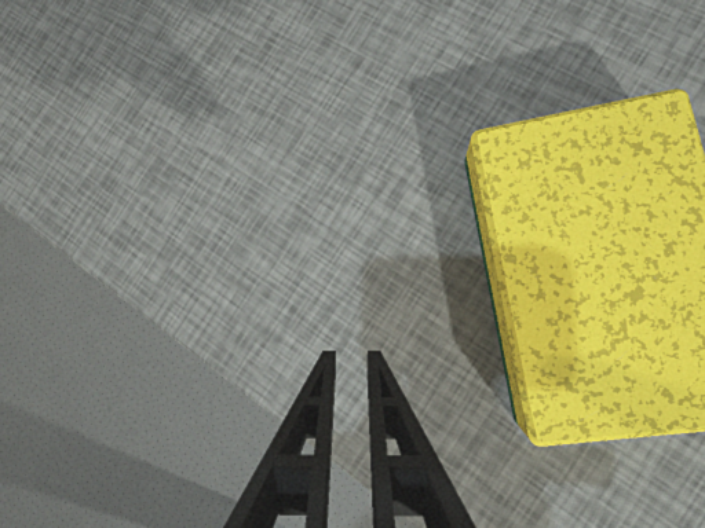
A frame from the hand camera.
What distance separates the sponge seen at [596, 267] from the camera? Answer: 5.2 inches.
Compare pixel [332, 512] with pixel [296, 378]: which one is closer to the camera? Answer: Pixel [296, 378].
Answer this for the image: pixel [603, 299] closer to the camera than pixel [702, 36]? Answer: Yes.
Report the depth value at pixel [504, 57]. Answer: 6.8 inches.
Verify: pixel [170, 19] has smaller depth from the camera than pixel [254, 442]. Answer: Yes.
